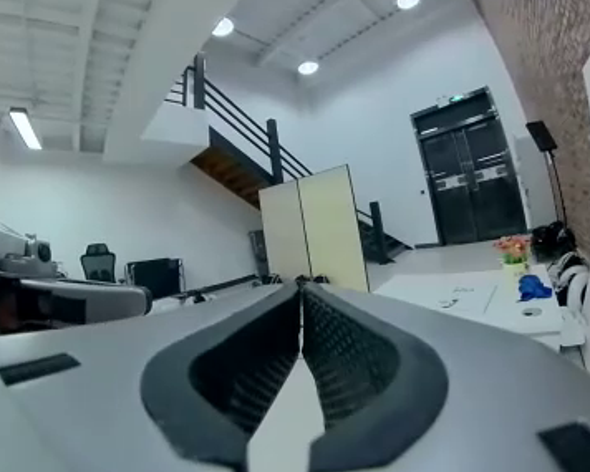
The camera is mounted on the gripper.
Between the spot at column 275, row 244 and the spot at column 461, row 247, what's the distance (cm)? 394 centimetres.
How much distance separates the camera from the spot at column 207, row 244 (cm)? 497 centimetres.
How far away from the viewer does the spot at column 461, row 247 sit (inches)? 193 inches.
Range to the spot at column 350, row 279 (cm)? 341 centimetres.
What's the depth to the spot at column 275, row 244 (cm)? 424 centimetres.
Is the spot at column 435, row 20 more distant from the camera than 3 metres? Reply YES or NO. YES.
